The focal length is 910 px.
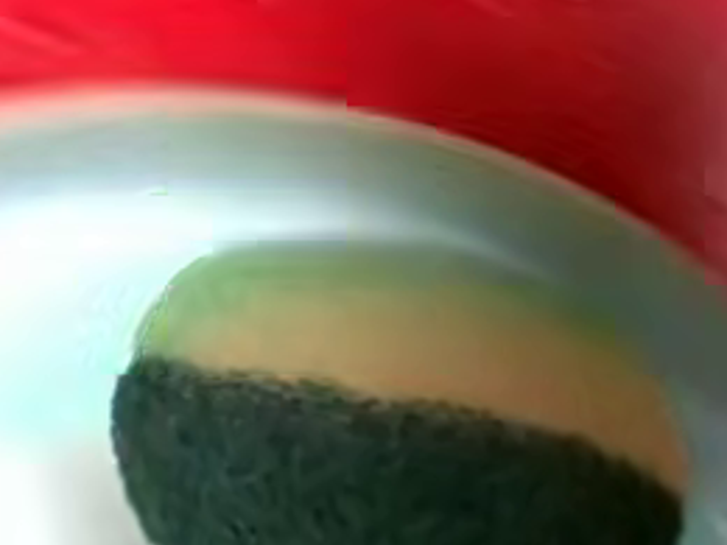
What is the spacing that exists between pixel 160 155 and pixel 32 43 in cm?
1.8

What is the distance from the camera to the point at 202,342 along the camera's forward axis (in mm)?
97

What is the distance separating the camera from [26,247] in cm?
9.5

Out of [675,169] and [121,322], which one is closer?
[121,322]

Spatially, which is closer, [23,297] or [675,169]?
[23,297]

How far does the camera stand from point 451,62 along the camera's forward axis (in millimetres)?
109

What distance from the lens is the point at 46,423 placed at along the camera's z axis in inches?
3.84

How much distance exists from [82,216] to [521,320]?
0.169ft

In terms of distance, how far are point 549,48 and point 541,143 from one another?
0.037 ft

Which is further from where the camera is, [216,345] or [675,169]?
[675,169]

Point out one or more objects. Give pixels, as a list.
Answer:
- sponge (404, 468)

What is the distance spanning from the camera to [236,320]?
98mm

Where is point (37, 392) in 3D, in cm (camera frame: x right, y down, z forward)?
(-3.5, 1.3, 9.7)

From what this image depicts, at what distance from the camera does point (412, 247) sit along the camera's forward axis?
0.107m

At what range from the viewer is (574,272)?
0.115 meters

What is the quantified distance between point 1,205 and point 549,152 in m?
0.064

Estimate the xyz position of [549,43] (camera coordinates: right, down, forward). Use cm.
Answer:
(2.2, -2.7, 11.2)

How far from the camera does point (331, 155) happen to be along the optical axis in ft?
0.345
